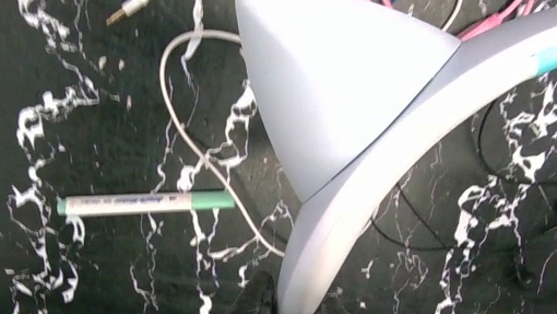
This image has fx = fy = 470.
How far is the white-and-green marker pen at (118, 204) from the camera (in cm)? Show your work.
Real size: about 12.2 cm
Edge pixels: (57, 207), (232, 201)
Size in pixels = sqrt((232 - 57)^2 + (207 - 201)^2) = 175 px
Depth = focal length * real size / size in pixels = 470 * 12.2 / 175 = 32.8 cm
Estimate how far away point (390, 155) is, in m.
0.097
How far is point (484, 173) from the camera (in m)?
0.362
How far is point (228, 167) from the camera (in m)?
0.338
